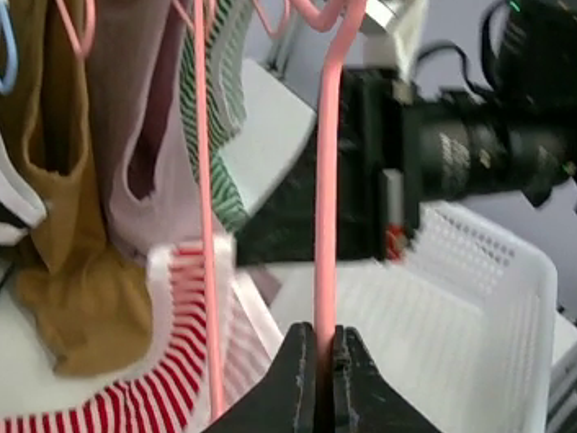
For this image, determine the depth of pixel (82, 59). [centimeters] Leave out the unit.
=> 44.6
Which object, pixel (80, 255) or pixel (20, 95), has more distance to the camera?
=> pixel (80, 255)
what is distance of pixel (576, 124) to the camera
[centimeters] Leave out the unit.
=> 34.8
Pixel (144, 286) — depth in centimeters? Leave out the unit.
=> 63.0
Need depth of pixel (231, 54) from the camera. [centimeters] Leave out the unit.
=> 59.7
Can you tell how far pixel (247, 53) is from the camera in centimeters? Leave out the unit.
=> 113.5
What is the direct line distance between pixel (144, 286) and pixel (80, 255) in centimeters? Leave out the unit.
=> 6.6
Length of the straight line joining pixel (247, 53) and pixel (576, 124) in centimeters? Leave out the unit.
=> 85.1
